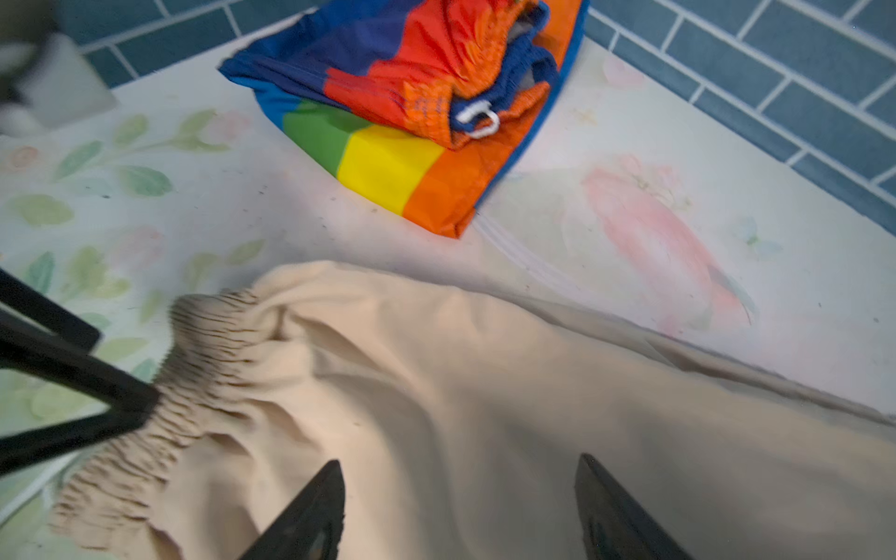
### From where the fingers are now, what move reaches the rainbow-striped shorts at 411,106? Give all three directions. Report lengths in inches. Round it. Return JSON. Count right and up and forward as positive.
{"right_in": -1, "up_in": 4, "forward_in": 9}

